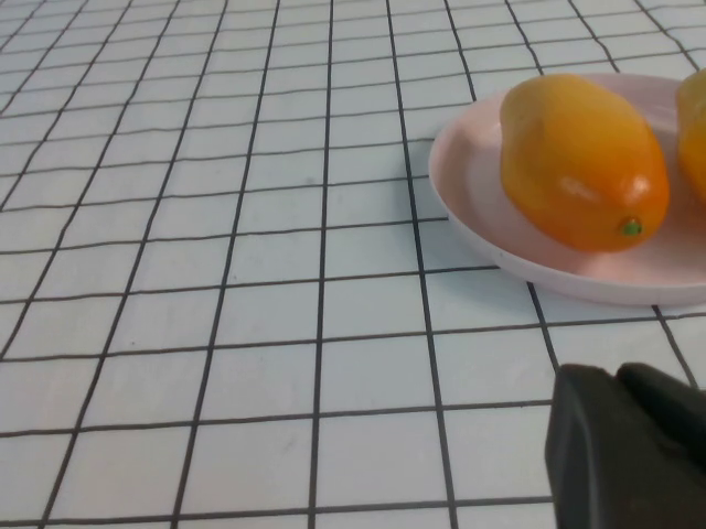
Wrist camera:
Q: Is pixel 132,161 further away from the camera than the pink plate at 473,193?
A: Yes
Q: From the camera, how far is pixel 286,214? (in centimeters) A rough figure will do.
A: 37 cm
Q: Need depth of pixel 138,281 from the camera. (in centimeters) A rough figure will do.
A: 34 cm
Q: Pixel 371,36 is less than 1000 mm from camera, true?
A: Yes
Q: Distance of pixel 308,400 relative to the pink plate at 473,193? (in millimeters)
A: 155 mm
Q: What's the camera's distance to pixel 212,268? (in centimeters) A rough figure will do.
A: 34 cm
